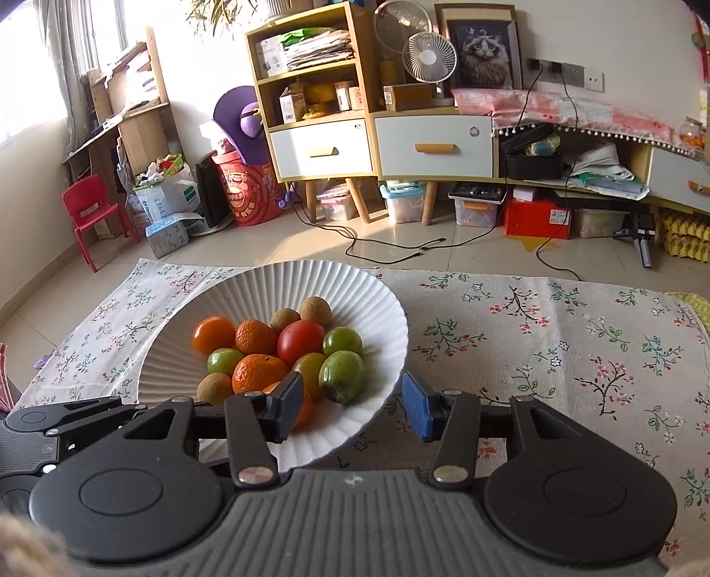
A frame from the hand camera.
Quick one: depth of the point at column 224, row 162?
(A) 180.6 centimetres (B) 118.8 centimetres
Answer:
B
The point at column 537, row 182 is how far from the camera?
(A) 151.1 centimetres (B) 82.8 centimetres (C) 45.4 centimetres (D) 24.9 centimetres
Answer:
B
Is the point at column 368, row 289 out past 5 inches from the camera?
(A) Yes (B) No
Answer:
A
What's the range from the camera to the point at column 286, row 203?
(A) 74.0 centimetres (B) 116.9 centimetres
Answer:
B
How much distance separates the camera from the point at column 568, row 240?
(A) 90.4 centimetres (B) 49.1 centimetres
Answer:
A
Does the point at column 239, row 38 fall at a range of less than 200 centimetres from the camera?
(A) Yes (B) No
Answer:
A
